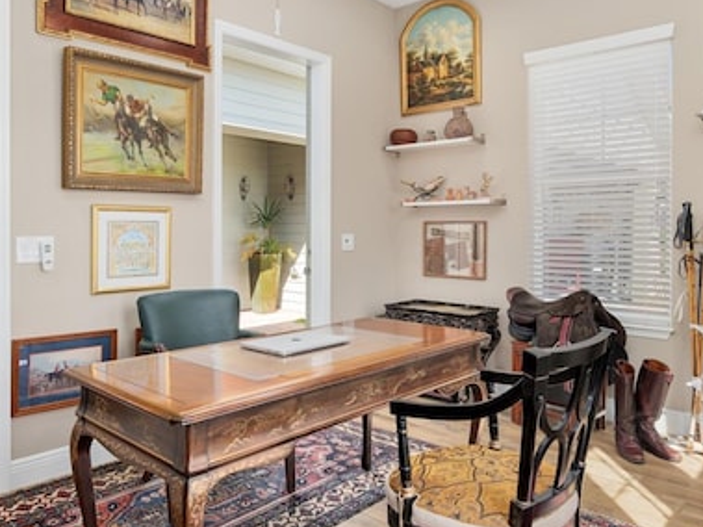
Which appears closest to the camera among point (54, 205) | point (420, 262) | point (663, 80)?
point (54, 205)

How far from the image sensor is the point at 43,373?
2873 millimetres

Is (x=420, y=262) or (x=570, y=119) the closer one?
(x=570, y=119)

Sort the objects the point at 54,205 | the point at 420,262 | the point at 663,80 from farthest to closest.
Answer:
the point at 420,262
the point at 663,80
the point at 54,205

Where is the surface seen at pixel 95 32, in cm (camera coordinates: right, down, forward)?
(-136, -122, 295)

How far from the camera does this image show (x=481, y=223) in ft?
14.7

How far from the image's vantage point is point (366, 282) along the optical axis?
15.5ft

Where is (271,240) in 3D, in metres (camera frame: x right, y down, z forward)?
(-1.02, -0.30, 7.28)

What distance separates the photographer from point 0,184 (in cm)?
268

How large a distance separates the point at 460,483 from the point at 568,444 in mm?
341

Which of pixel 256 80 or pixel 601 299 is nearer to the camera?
pixel 601 299

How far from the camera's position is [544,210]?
4179 millimetres

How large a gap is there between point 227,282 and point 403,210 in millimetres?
2897

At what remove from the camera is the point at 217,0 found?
3.52m

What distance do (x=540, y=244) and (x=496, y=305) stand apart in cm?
57

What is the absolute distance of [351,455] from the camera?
10.7 feet

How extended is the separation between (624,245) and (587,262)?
26 cm

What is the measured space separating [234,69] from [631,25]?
344 centimetres

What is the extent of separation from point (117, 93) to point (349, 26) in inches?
82.8

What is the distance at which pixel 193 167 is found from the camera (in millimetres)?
3432

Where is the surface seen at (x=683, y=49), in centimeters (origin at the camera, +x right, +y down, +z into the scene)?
(202, -131, 356)

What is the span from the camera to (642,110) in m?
3.74
